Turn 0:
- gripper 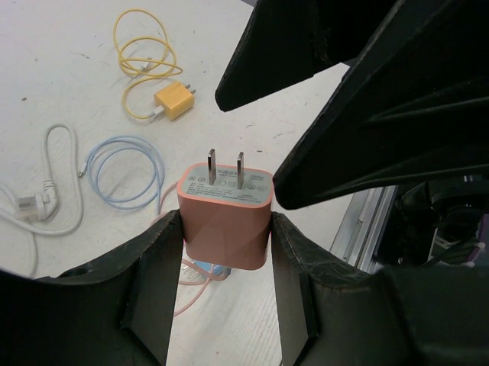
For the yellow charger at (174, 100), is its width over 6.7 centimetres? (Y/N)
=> N
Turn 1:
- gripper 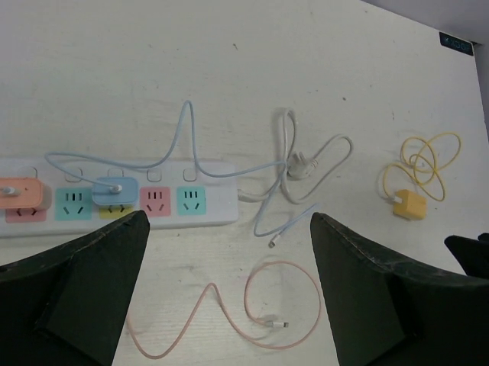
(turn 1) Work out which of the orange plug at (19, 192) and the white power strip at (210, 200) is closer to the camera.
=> the orange plug
